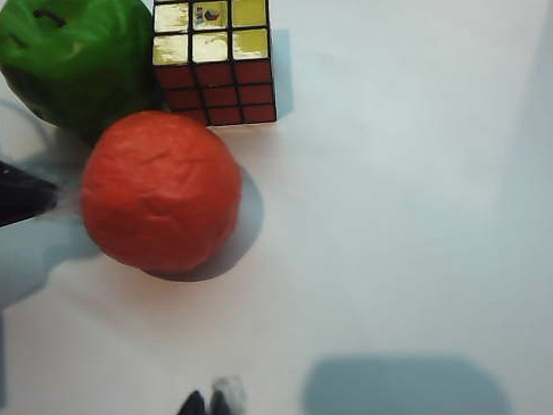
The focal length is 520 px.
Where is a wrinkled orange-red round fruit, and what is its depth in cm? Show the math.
Pixel: (162, 179)
Endpoints: (145, 268), (176, 114)
Size in pixels = √((176 − 145)² + (268 − 114)²) = 157 px
Physical size ≈ 6.9 cm
Depth = focal length × physical size / size in pixels = 520 × 6.9 / 157 = 22.9 cm
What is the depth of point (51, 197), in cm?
21.8
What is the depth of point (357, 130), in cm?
28.7
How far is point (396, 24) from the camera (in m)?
0.311
